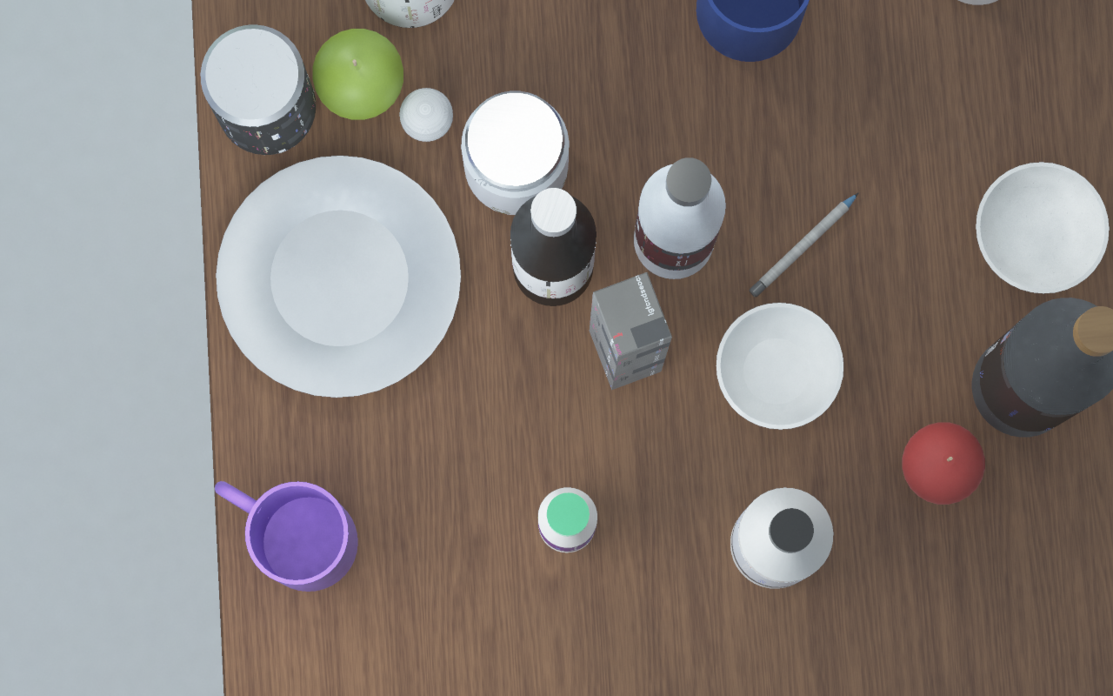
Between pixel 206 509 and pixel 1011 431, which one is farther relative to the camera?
pixel 206 509

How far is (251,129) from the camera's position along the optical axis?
6.639ft

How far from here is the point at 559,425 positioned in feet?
6.868

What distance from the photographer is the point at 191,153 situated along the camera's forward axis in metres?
3.034

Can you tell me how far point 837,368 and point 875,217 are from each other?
0.126m

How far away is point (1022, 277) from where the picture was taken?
2097 mm

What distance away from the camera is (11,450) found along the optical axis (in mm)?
2992

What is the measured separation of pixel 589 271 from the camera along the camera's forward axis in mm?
2045

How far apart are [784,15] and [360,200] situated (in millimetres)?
347

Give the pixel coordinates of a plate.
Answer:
(338,276)

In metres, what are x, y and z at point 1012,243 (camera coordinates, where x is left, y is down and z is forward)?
(-0.339, -0.078, 2.108)

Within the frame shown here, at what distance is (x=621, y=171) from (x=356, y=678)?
0.423 meters

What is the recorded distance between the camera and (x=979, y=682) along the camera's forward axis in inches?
81.46

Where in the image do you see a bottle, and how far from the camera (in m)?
[553, 247], 1.931 m

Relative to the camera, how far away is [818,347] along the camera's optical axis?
2088 mm

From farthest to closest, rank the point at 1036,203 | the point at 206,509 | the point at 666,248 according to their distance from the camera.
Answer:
the point at 206,509
the point at 1036,203
the point at 666,248

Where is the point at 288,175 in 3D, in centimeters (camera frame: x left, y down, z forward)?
(19.9, -12.8, 210.4)

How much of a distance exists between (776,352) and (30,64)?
123.5 cm

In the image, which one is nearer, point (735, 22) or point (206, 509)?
point (735, 22)
